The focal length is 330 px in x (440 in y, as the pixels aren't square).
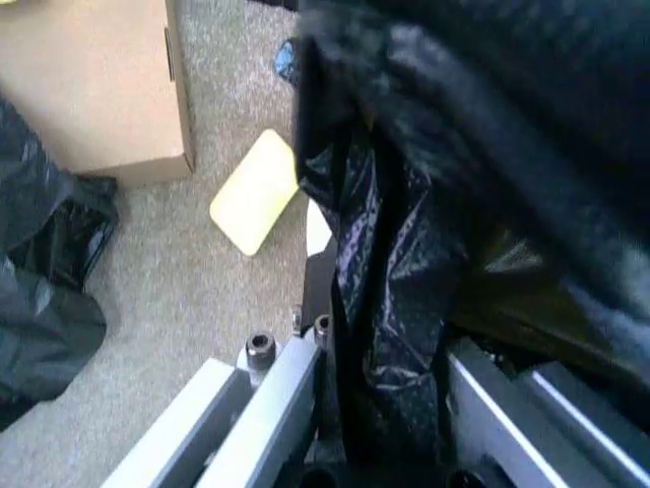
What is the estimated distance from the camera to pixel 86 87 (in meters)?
0.344

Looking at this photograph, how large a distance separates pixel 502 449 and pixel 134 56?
0.424 meters

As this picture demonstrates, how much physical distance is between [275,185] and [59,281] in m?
0.230

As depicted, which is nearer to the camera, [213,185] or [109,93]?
[109,93]

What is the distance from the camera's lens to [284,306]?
0.410 meters

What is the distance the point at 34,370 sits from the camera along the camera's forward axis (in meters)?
0.297

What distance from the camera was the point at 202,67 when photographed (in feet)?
1.405

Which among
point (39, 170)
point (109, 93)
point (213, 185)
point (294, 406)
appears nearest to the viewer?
point (294, 406)

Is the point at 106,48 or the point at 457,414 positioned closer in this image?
the point at 457,414

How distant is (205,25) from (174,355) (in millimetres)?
320

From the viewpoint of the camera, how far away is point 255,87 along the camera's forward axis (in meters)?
0.439

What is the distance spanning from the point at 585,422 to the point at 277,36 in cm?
47.4

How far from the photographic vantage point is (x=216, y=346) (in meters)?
0.387

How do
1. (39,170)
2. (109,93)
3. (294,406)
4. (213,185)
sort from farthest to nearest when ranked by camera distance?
(213,185)
(109,93)
(39,170)
(294,406)

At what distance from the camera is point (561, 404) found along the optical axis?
2.69 inches

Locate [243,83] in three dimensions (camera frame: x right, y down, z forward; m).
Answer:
(-0.106, -0.162, 0.437)

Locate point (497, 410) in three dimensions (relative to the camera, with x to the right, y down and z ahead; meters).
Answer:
(0.035, 0.025, 0.066)

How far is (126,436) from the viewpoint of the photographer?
35.7 centimetres

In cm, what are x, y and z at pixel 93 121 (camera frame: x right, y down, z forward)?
(-23.9, -9.8, 34.1)

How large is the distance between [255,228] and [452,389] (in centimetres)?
33.9

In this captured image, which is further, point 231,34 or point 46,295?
point 231,34

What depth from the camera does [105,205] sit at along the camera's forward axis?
13.85 inches

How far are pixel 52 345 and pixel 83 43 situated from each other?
236 millimetres
